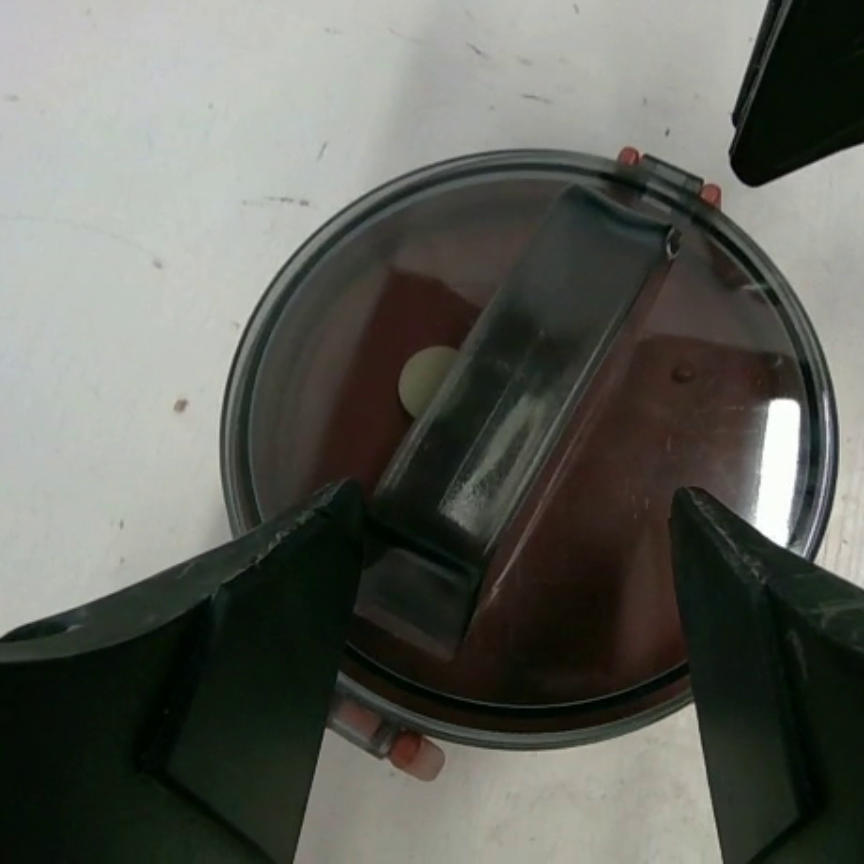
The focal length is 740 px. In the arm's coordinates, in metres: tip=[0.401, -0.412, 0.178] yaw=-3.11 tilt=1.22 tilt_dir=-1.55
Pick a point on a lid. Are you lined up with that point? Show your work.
Lid: at (641, 361)
Where the gripper would land, going straight down: (515, 503)
Offset right in the picture ≈ 0.028 m
Offset up in the picture ≈ 0.037 m
Picture right, in the arm's axes = (cos(yaw), sin(yaw)) = (cos(-3.11), sin(-3.11)) = (-1.000, -0.032)
Picture up, in the arm's axes = (-sin(yaw), cos(yaw)) = (0.032, -1.000)
Move = offset right · picture right + offset up · picture up = 0.028 · (-1.000, -0.032) + 0.037 · (0.032, -1.000) = (-0.027, -0.038) m
Target = tip + move = (0.401, -0.412) + (-0.027, -0.038) = (0.374, -0.450) m
Distance to move = √((-0.027)² + (-0.038)²) = 0.047 m
Lined up (within 0.02 m)? 0.047 ≥ 0.02, so no
